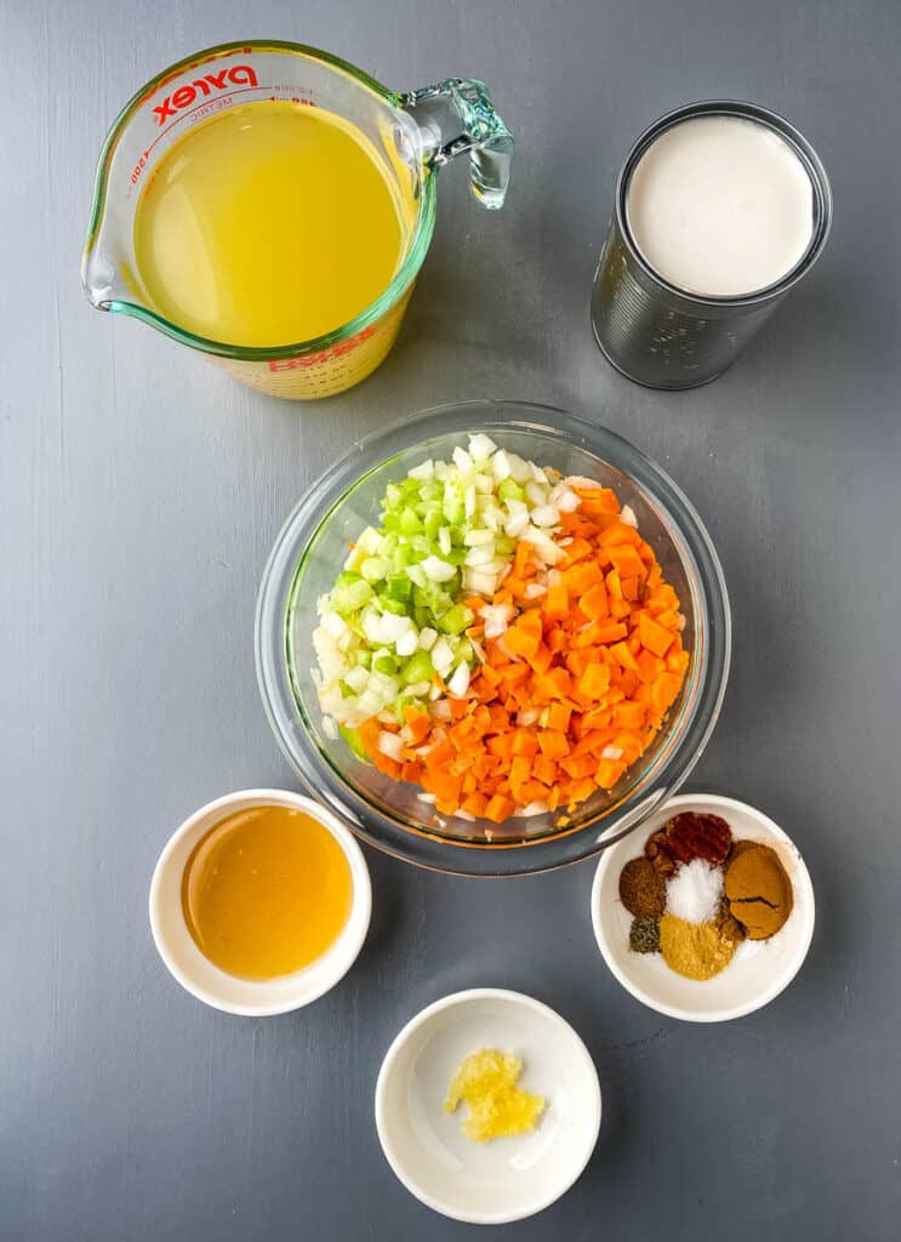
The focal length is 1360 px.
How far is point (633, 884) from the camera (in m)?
0.560
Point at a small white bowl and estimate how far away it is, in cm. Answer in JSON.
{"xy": [442, 1134], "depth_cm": 56.6}
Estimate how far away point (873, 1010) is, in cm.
57.5
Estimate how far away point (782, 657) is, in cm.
57.7
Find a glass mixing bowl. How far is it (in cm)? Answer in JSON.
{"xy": [326, 558], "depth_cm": 55.3}
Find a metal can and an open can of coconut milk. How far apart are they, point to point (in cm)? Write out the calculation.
Metal can: at (671, 312), depth ≈ 49.8 cm
Open can of coconut milk: at (705, 240), depth ≈ 49.4 cm
Difference in the image plane ≈ 2.8 cm
Depth difference = 49.8 − 49.4 = 0.4 cm
Distance = √(difference in the image plane² + depth difference²) = √(2.8² + 0.4²) = 2.8 cm
